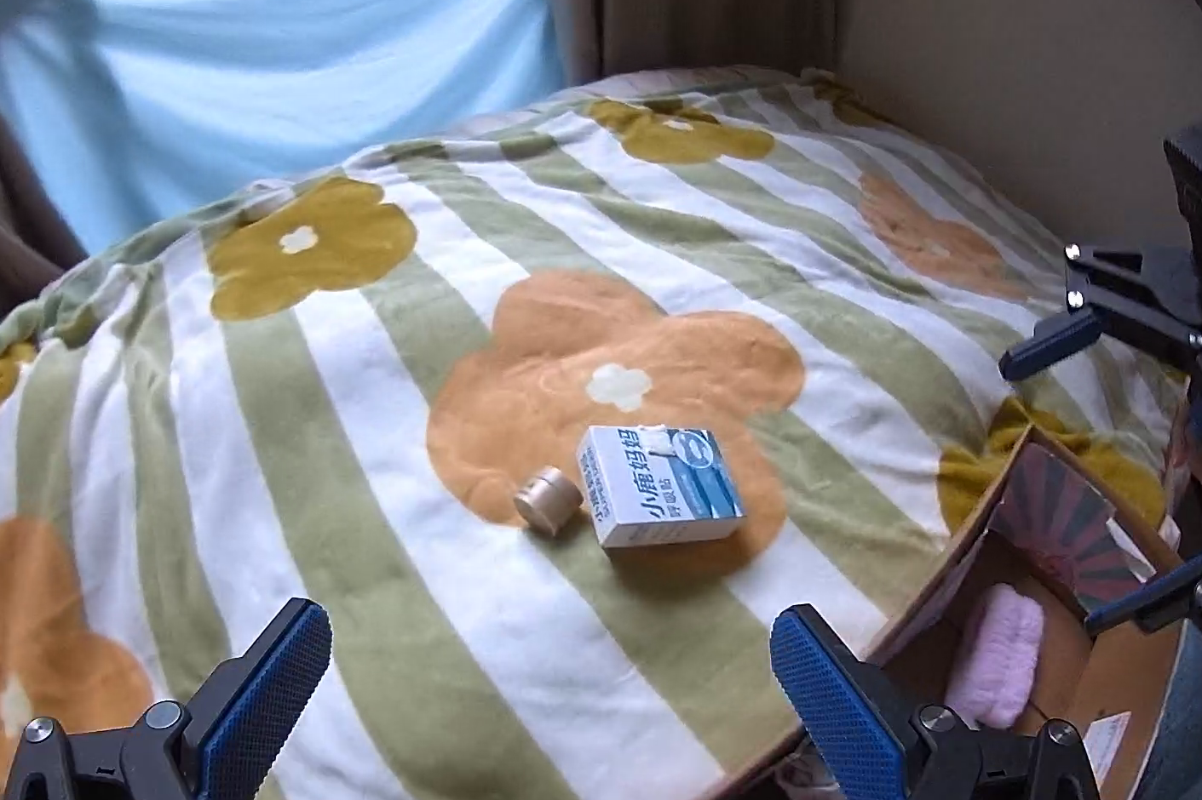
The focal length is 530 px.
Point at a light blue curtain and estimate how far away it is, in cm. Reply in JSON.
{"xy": [254, 81], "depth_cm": 65.5}
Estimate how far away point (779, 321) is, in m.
0.393
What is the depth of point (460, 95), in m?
0.890
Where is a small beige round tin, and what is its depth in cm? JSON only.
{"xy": [548, 494], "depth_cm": 30.0}
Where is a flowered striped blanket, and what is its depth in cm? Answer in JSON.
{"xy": [347, 413], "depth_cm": 38.0}
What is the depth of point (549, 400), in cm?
37.4
